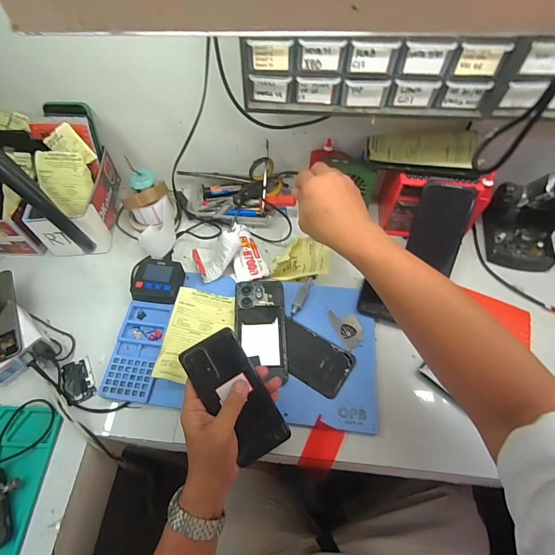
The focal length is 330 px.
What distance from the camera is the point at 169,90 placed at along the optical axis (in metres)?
0.545

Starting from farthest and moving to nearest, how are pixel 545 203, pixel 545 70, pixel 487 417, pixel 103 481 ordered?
pixel 545 203 → pixel 103 481 → pixel 545 70 → pixel 487 417

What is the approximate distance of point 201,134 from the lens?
57.9 centimetres

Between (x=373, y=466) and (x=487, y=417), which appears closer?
(x=487, y=417)

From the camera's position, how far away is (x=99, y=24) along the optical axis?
0.189 meters

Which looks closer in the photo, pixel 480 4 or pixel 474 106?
pixel 480 4

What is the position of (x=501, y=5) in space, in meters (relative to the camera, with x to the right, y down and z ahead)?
(0.113, -0.137, 0.184)

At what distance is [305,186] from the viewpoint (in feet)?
1.427

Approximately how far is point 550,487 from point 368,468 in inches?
8.12

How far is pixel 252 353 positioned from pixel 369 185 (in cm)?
33.1

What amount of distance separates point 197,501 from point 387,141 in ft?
1.888

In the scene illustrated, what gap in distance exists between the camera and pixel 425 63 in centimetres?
38.2

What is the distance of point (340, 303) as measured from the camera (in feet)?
1.747

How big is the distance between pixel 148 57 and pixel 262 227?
1.033 feet

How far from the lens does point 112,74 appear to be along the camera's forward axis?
0.538m

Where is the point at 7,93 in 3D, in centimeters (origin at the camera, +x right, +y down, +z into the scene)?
(-44.0, -29.6, 54.0)

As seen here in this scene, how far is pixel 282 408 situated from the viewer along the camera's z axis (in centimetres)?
43.6

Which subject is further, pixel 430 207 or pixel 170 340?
pixel 430 207

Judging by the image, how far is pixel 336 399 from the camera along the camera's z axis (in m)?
0.445

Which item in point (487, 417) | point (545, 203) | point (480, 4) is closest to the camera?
point (480, 4)

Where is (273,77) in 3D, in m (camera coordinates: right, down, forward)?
(-0.006, -0.230, 0.402)

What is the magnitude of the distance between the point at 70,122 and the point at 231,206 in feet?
0.925

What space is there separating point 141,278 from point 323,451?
1.203ft
